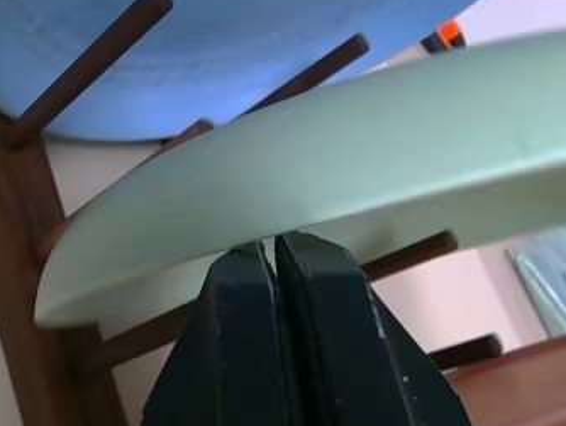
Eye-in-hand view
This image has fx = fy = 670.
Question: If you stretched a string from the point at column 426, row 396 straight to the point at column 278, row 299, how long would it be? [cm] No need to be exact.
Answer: 2

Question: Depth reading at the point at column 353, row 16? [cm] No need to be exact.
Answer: 26

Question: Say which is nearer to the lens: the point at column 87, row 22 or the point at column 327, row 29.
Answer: point at column 87, row 22

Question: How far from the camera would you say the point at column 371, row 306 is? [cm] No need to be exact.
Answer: 7

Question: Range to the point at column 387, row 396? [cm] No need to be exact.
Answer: 6

